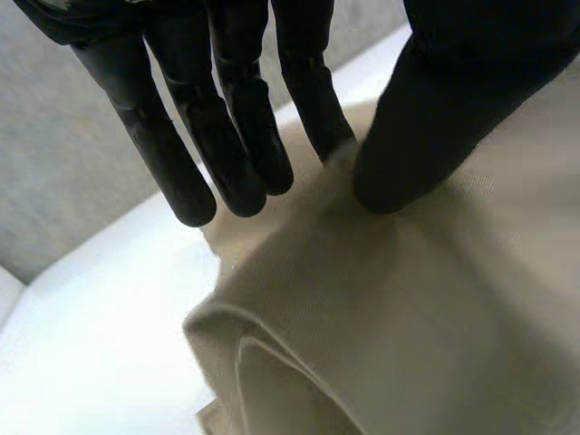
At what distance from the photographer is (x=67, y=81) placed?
0.551 m

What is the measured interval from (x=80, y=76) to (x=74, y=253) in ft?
0.959

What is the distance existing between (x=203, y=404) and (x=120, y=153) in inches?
20.74

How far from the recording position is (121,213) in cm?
64.5

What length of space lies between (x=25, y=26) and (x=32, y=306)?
1.328 feet

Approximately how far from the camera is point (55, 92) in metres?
0.551

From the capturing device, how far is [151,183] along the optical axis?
64.8cm

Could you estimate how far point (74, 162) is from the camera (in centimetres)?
59.3

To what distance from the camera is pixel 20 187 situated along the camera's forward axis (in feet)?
1.893

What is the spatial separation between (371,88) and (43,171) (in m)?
0.541

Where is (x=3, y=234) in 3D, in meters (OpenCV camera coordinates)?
(-0.482, 0.023, 0.591)

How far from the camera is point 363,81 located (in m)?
0.557

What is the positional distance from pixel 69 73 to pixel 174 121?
0.553ft

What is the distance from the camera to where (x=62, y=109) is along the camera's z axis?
0.561 m

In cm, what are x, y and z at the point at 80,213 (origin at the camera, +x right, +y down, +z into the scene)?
(-37.1, -1.2, 62.3)

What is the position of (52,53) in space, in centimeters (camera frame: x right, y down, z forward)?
(-36.1, -25.2, 53.3)

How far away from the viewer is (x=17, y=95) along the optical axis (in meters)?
0.536

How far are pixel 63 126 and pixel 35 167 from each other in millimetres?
82
